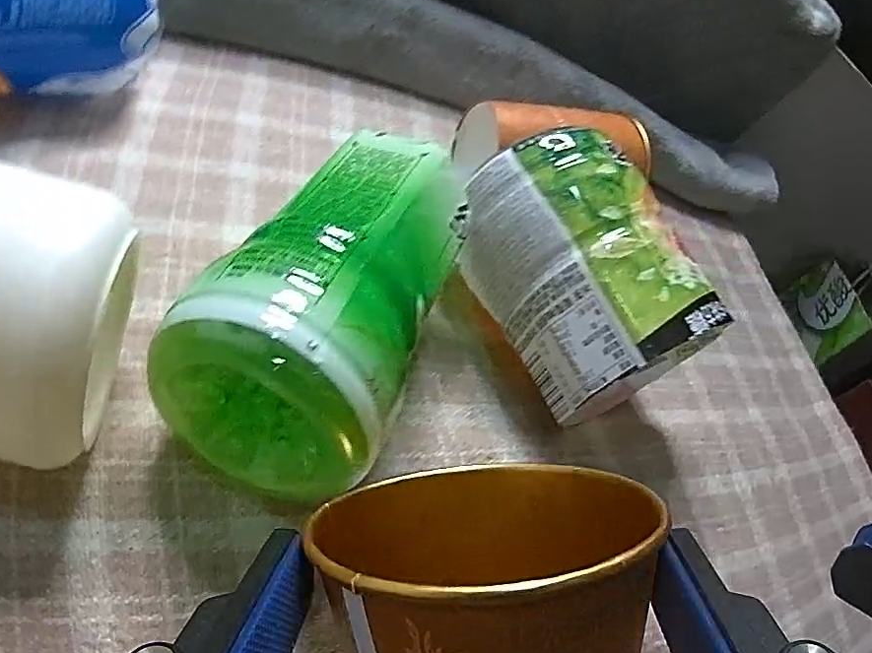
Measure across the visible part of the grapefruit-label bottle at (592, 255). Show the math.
Actual span ≈ 7.2 cm
Endpoints: (495, 319), (656, 214)
Span in pixels = √((656 - 495)² + (319 - 214)²) = 192 px
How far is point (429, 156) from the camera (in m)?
0.198
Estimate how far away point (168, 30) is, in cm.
25.2
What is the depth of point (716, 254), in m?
0.436
